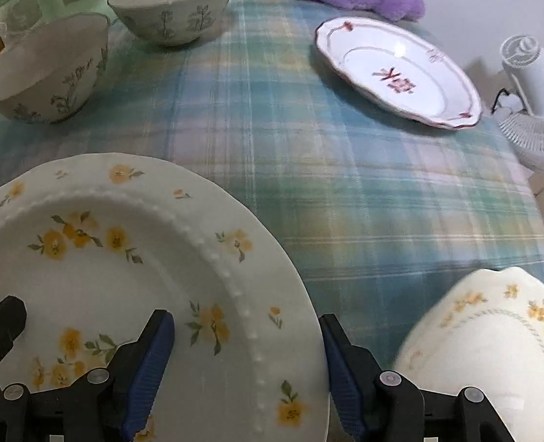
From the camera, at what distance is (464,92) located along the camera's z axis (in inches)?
9.63

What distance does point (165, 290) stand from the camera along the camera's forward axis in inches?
4.76

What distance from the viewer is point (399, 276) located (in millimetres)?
175

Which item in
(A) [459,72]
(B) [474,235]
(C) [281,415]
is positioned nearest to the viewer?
(C) [281,415]

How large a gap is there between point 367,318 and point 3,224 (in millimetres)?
201

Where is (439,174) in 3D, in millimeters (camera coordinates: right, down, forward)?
(139, -40, 219)

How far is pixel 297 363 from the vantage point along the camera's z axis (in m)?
0.09

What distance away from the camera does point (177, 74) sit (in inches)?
9.57

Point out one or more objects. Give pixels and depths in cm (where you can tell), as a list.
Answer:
- table [344,181]: 20.3 cm
- red-trimmed plate [397,74]: 27.1 cm
- scalloped yellow-flowered plate [504,356]

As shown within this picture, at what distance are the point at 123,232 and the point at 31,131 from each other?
0.20m

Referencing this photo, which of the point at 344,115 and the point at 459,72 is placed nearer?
the point at 344,115

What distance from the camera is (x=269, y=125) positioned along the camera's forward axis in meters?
0.22

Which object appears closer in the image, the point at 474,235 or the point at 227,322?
the point at 227,322

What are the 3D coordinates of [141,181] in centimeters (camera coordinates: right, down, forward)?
(-5.5, -1.7, 11.9)

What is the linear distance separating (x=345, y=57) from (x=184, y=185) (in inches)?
9.44

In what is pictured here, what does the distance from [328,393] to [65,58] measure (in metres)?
0.32

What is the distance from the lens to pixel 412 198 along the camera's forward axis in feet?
0.67

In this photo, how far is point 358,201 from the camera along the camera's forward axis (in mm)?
197
